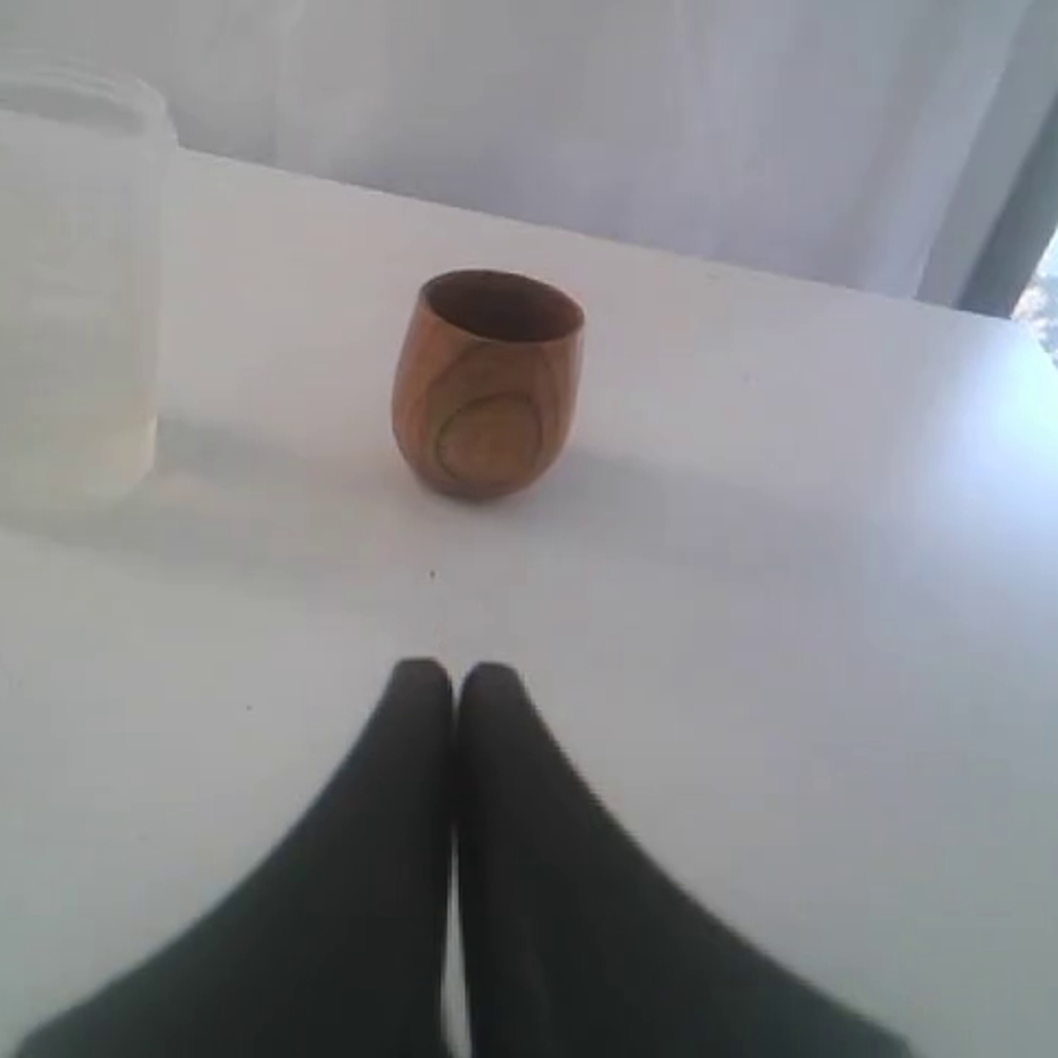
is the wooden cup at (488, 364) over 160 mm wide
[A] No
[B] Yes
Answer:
[A]
